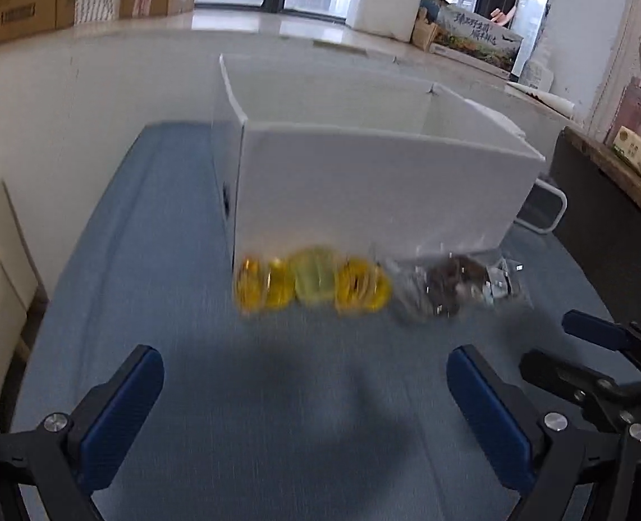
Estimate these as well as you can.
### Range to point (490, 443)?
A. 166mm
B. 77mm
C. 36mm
B

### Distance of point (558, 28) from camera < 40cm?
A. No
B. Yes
A

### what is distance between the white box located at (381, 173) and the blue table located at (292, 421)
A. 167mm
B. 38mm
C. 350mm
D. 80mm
A

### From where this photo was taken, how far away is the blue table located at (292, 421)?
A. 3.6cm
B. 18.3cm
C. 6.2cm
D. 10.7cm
B

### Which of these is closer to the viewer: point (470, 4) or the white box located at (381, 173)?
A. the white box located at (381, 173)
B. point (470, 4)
A

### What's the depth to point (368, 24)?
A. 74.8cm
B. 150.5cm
A

